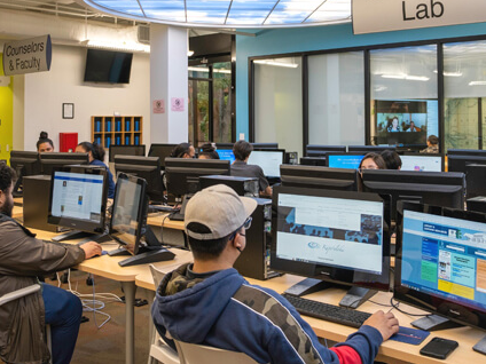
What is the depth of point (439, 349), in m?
2.052
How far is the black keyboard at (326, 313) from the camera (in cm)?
243.2
